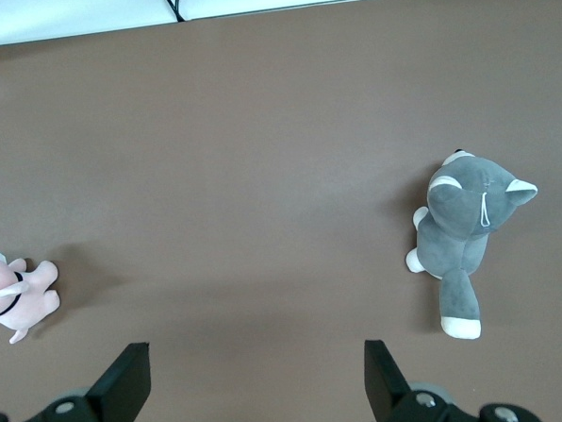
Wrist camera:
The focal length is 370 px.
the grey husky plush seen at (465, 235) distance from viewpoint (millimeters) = 510
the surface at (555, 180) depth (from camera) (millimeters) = 615
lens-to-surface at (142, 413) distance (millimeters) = 651
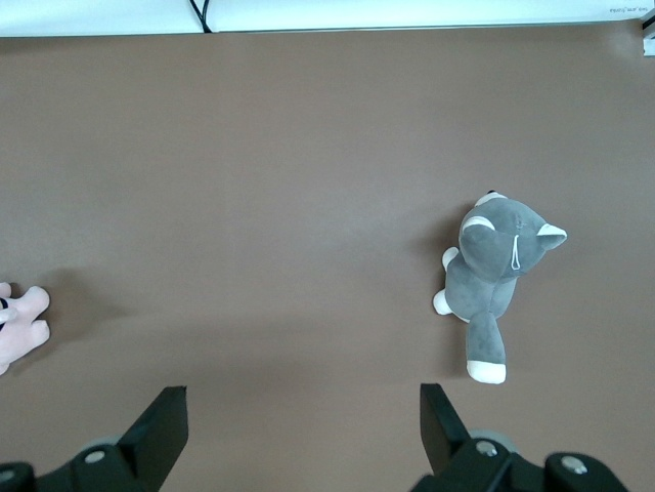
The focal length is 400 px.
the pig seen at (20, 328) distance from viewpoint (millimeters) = 588
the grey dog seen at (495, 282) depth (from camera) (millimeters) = 558
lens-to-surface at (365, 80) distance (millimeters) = 669
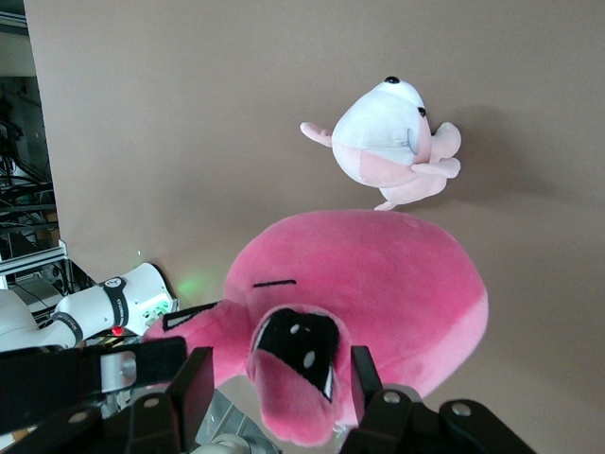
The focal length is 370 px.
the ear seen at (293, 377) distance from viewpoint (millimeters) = 138
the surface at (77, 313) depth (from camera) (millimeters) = 836
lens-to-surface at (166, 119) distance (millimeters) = 831
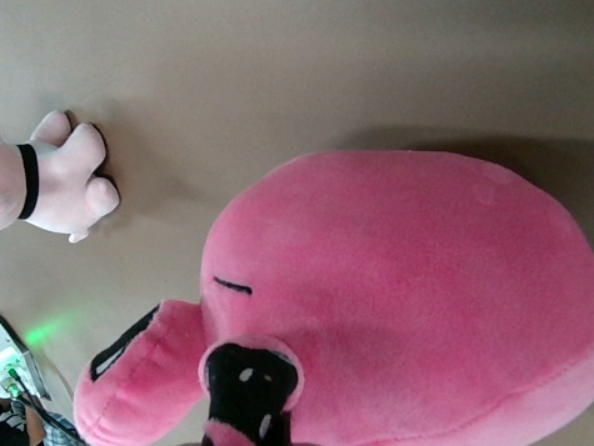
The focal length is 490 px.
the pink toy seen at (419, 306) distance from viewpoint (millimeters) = 149
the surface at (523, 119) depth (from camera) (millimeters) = 233
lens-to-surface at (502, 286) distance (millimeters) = 152
